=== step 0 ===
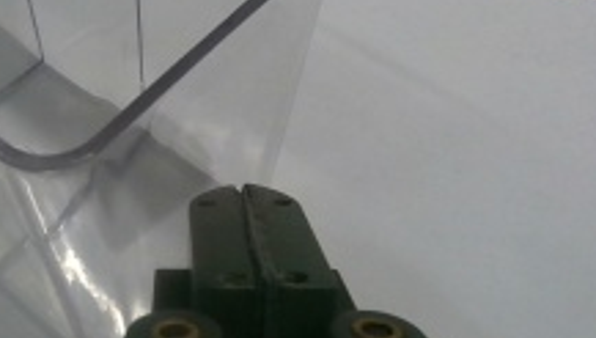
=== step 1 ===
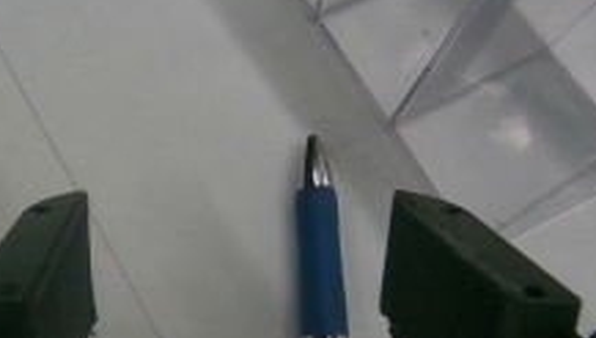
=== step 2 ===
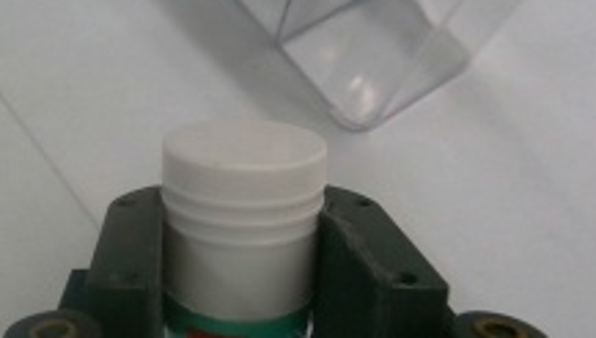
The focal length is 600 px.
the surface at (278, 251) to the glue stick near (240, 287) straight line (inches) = 0.3
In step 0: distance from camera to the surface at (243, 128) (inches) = 6.9
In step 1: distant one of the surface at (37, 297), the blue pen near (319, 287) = blue pen near (319, 287)
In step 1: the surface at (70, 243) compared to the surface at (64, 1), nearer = surface at (70, 243)
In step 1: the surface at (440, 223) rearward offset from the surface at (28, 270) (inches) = 0.8
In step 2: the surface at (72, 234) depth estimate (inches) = 6.5
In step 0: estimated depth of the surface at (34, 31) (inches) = 7.4
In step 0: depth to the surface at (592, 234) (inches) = 6.9
